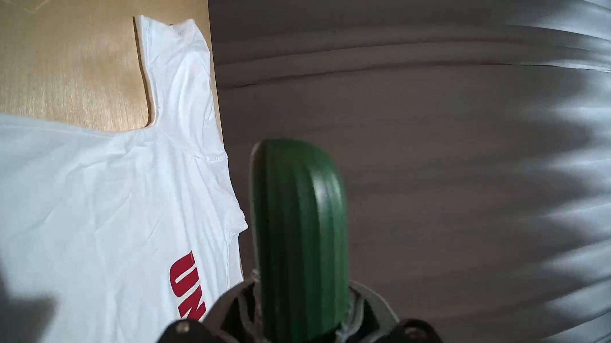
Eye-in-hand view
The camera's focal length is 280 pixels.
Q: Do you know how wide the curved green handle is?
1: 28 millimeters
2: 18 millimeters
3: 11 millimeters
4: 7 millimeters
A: 1
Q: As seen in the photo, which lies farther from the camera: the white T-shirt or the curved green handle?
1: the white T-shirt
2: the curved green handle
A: 1
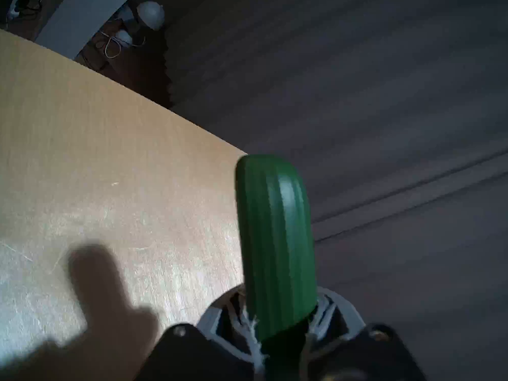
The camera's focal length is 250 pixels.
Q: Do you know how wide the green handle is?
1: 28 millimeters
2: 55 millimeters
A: 1
